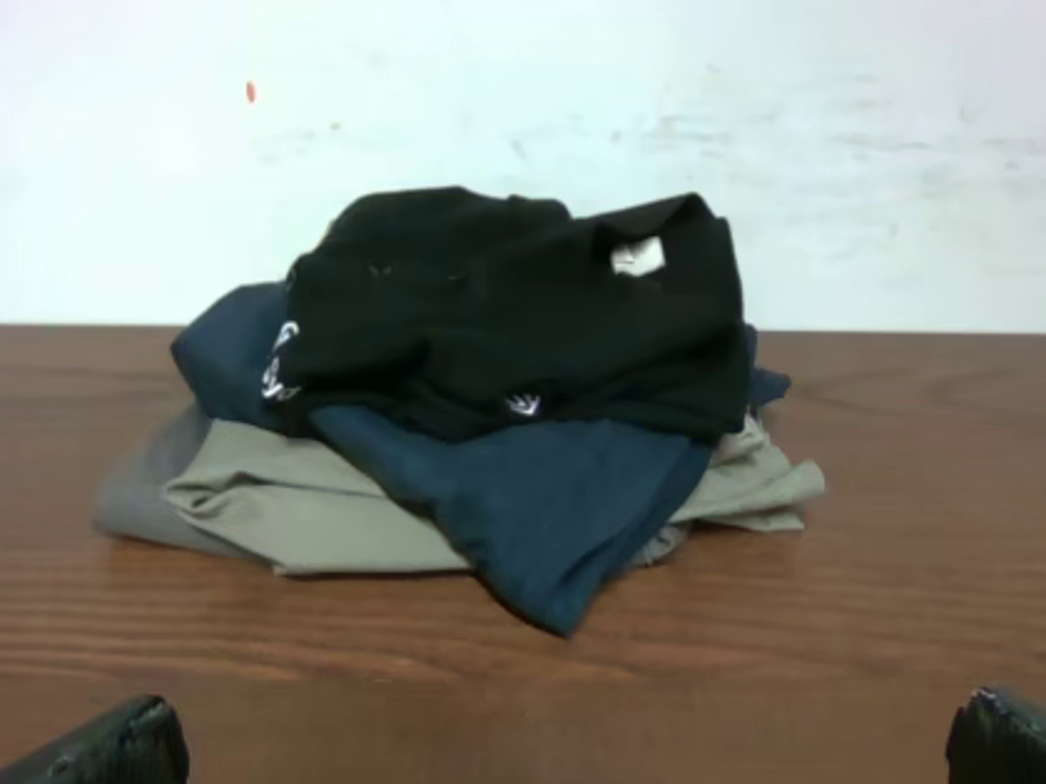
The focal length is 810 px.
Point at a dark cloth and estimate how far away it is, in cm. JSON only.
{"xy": [474, 327], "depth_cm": 35.8}
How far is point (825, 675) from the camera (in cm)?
32.5
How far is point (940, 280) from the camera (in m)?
0.608
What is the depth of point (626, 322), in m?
0.369
